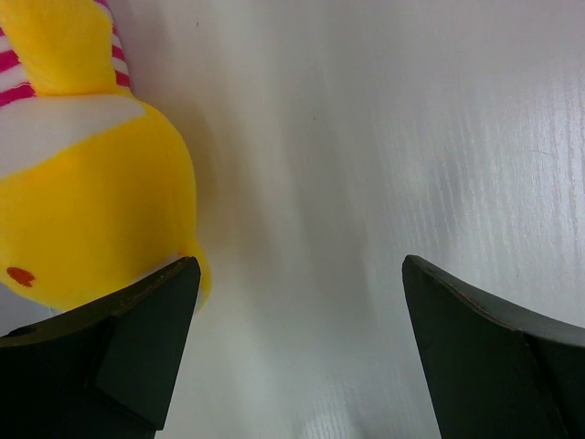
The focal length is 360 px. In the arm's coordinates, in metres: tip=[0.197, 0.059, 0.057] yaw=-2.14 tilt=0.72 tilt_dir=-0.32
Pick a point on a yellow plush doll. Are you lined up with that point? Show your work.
Yellow plush doll: pixel (81, 219)
Spot straight below the gripper: (318, 241)
Error right in the picture ≈ -0.073 m
Error up in the picture ≈ 0.023 m
Picture right, in the arm's axes = (cos(yaw), sin(yaw)) = (cos(-2.14), sin(-2.14)) = (-0.539, -0.842)
Picture up, in the arm's axes = (-sin(yaw), cos(yaw)) = (0.842, -0.539)
Move = error right * picture right + error up * picture up = -0.073 * (-0.539, -0.842) + 0.023 * (0.842, -0.539) = (0.059, 0.049) m
New position = tip + move = (0.197, 0.059) + (0.059, 0.049) = (0.256, 0.108) m
Distance to move = sqrt(0.059^2 + 0.049^2) = 0.077 m
Lined up (within 0.02 m)? 0.077 >= 0.02, so no
